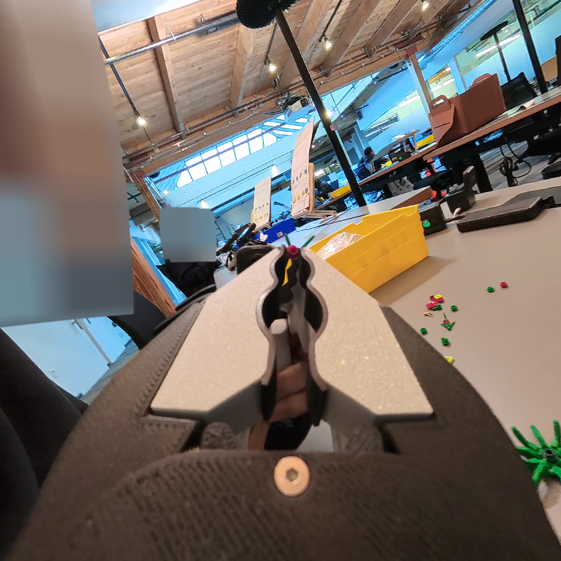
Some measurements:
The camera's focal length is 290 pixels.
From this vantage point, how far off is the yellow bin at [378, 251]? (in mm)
Around 519 millimetres

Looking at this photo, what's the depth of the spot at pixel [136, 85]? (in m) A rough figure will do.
Around 4.23 metres

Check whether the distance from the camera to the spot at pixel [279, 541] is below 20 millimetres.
No

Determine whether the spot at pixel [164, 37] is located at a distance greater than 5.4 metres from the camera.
No

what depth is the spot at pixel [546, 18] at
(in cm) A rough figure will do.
Around 440 centimetres

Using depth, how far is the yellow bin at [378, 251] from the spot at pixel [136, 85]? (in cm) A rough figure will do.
Around 512 centimetres

